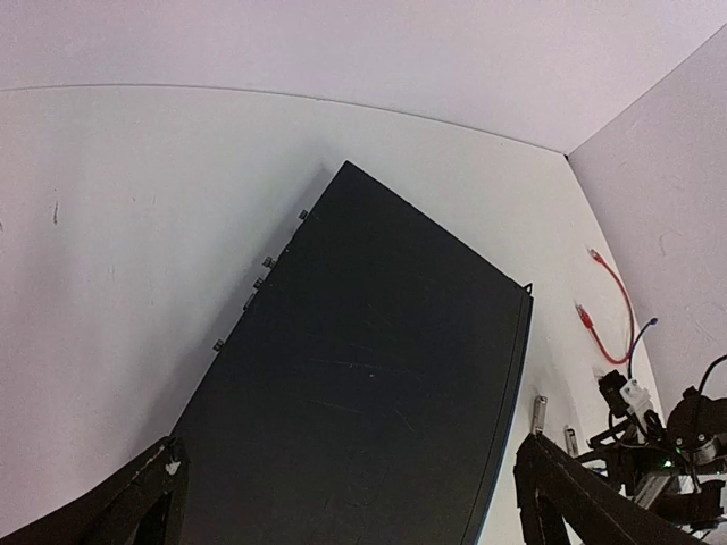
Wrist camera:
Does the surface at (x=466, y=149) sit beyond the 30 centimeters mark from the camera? yep
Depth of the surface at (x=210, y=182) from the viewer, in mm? 386
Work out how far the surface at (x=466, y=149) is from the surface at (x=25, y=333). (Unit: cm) 65.0
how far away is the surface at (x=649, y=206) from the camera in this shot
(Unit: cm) 65.8
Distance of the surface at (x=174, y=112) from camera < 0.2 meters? nope
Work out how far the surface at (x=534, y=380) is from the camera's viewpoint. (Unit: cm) 46.2
